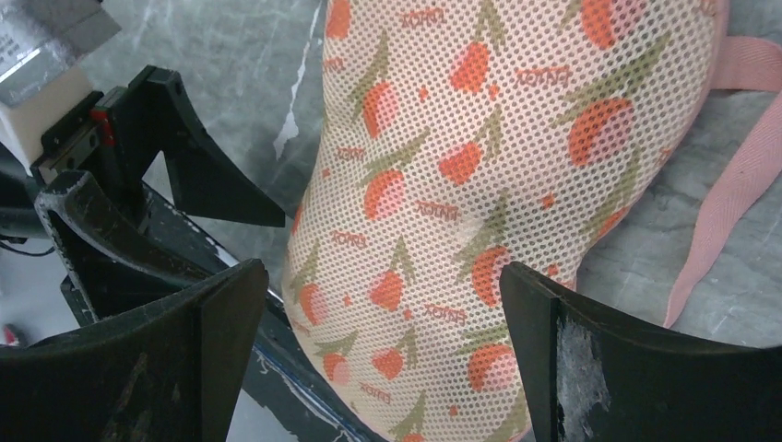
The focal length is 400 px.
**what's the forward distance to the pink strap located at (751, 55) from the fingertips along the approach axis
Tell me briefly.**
0.077 m forward.

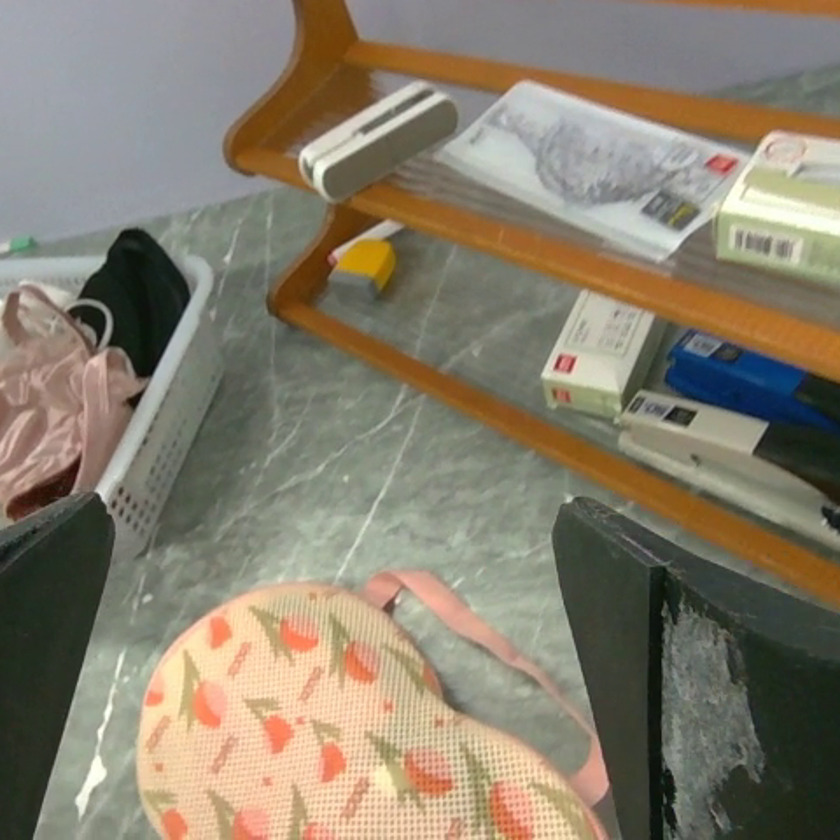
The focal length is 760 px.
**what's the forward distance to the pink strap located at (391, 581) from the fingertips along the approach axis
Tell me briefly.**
0.162 m forward.

